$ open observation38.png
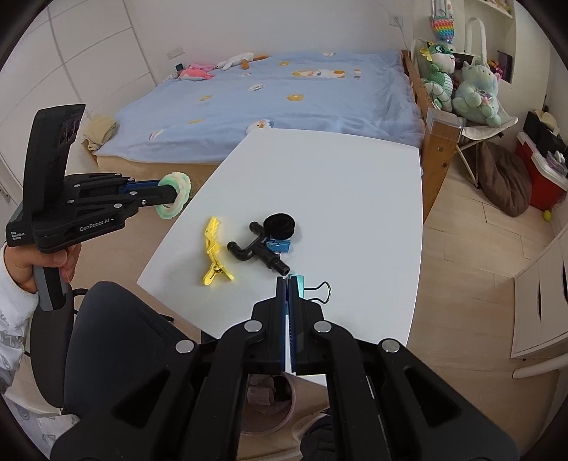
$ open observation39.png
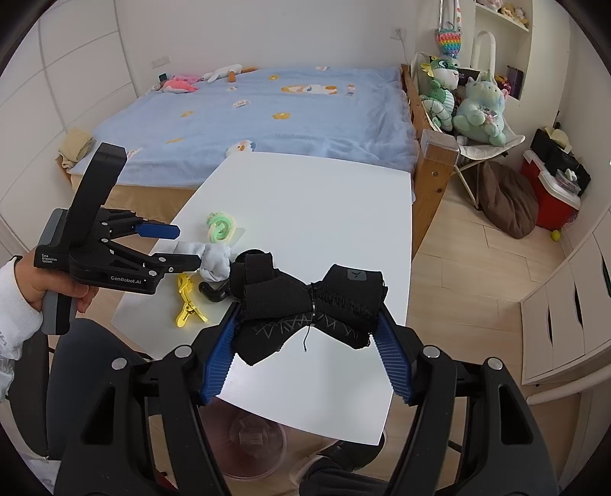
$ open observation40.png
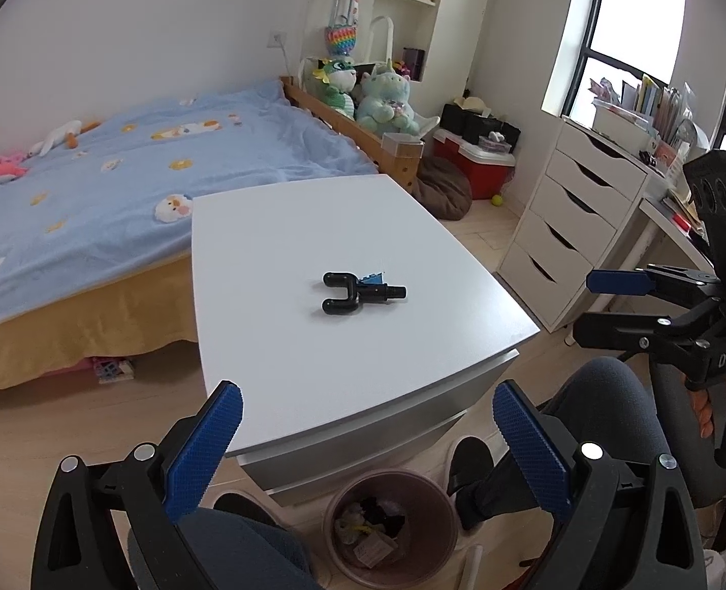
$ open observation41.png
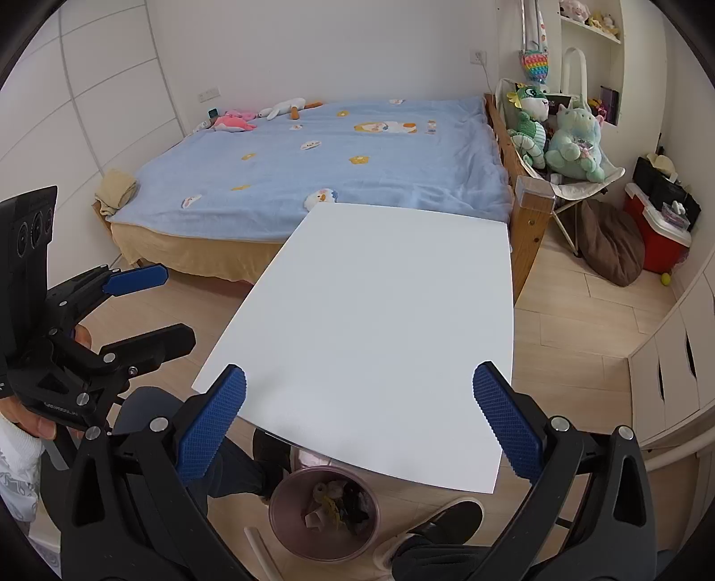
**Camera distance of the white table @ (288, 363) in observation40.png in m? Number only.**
0.25

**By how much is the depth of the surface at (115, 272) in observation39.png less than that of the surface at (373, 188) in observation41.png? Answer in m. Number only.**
0.45

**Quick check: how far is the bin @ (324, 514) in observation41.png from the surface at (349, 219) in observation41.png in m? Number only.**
0.64

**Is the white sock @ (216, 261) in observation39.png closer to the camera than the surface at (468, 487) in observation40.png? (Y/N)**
Y.

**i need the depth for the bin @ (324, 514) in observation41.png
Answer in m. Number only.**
0.47

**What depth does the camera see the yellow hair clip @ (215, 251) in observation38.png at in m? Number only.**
0.26

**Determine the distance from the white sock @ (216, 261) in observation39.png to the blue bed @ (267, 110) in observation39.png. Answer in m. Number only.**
0.76

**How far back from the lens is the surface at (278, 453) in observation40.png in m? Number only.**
0.24

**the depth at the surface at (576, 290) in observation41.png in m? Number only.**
0.83

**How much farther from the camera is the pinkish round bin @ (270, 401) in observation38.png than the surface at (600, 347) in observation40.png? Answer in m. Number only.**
0.35

